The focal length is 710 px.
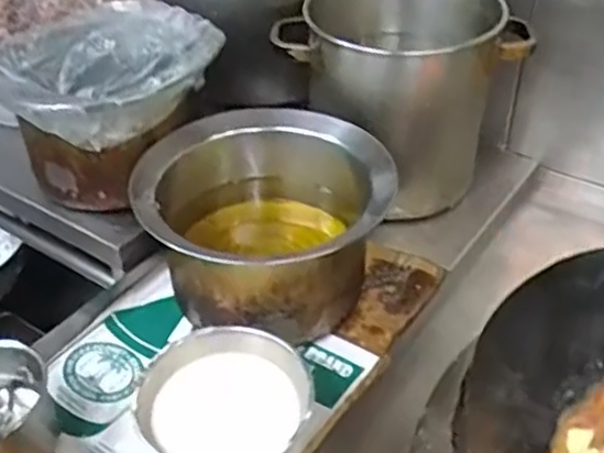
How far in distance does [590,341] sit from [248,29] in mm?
656

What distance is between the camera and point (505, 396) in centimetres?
58.1

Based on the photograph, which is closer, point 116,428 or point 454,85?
point 116,428

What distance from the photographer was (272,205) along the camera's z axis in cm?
91.0

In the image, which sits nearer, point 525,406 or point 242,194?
point 525,406

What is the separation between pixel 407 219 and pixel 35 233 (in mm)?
927

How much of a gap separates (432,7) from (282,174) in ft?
1.04

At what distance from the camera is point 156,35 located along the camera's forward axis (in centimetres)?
91.2

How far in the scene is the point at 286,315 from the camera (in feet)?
2.55

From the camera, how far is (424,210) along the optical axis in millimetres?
1017

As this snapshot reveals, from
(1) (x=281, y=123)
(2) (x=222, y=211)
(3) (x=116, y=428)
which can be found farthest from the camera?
(2) (x=222, y=211)

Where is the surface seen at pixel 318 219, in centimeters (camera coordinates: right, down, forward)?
(2.1, -0.9, 90.0)

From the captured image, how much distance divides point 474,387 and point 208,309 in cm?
31.5

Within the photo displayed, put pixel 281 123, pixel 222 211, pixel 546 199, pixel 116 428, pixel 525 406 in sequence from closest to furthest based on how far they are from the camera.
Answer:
pixel 525 406
pixel 116 428
pixel 281 123
pixel 222 211
pixel 546 199

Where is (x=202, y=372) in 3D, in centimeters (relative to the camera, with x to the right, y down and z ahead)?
(-9.9, 14.6, 71.0)

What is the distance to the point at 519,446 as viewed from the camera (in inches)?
22.94

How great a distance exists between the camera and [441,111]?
36.92 inches

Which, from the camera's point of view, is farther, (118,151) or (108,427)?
(118,151)

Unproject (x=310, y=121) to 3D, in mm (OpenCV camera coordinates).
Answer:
(10, -118, 801)

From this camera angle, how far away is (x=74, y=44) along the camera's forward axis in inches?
35.83

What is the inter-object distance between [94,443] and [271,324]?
219 mm

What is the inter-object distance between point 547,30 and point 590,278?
0.48 metres

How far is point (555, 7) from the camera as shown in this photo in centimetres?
98.3
